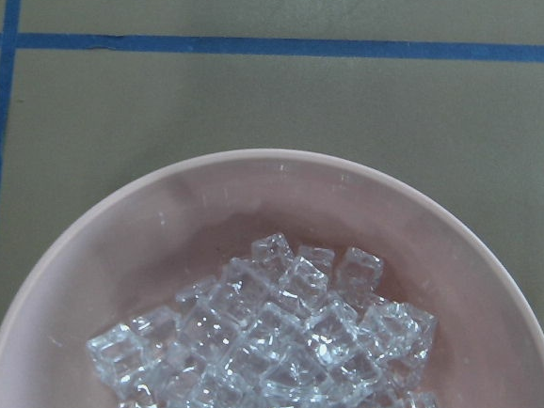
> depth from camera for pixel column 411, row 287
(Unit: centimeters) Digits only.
20.5
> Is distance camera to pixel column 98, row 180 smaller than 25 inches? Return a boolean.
true
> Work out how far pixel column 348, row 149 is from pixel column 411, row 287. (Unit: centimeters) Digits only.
8.7
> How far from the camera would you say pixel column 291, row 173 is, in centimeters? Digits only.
16.5
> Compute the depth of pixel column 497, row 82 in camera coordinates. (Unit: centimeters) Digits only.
25.1
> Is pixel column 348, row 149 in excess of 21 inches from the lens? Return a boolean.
false
